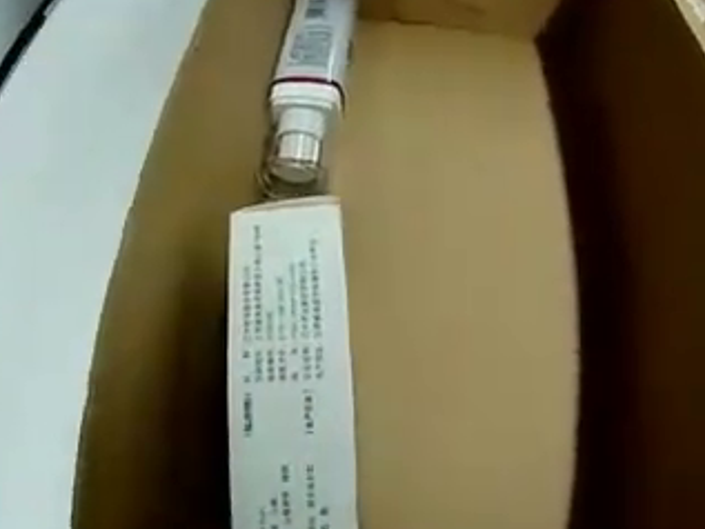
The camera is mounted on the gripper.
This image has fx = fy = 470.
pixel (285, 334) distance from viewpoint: 9.9 cm
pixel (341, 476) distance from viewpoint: 8.7 cm
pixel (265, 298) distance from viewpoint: 10.3 cm
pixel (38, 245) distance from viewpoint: 18.9 cm
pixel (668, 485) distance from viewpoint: 10.7 cm
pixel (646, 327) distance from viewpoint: 14.0 cm
